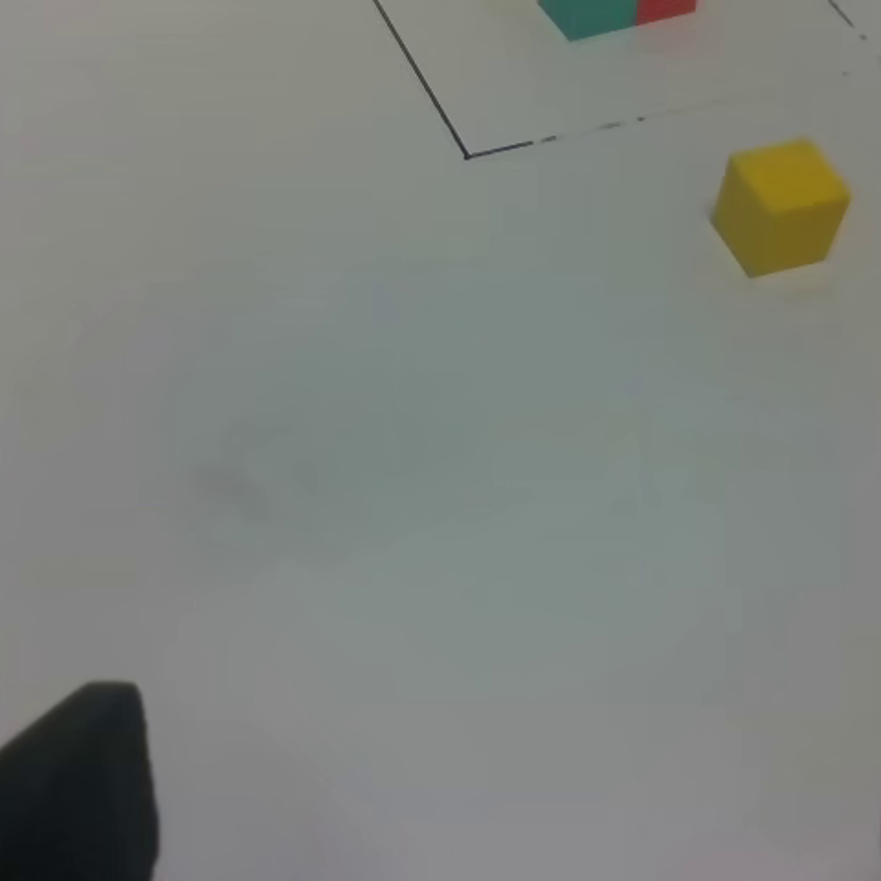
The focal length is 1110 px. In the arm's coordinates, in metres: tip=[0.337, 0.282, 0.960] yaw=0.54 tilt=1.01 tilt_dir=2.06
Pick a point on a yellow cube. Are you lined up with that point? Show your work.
Yellow cube: pixel (780, 206)
Where the gripper would land if lowered straight down: below the image
Offset right in the image: about 0.135 m
Offset up in the image: about 0.305 m
Image right, in the arm's axes = (cos(yaw), sin(yaw)) = (cos(0.54), sin(0.54)) = (0.858, 0.514)
Image up, in the arm's axes = (-sin(yaw), cos(yaw)) = (-0.514, 0.858)
Move = offset right * image right + offset up * image up = 0.135 * (0.858, 0.514) + 0.305 * (-0.514, 0.858) = (-0.041, 0.331) m
Goal = tip + move = (0.337, 0.282) + (-0.041, 0.331) = (0.296, 0.613) m
Distance to move = sqrt((-0.041)^2 + 0.331^2) = 0.334 m
Lined up (within 0.02 m)? 0.334 >= 0.02, so no
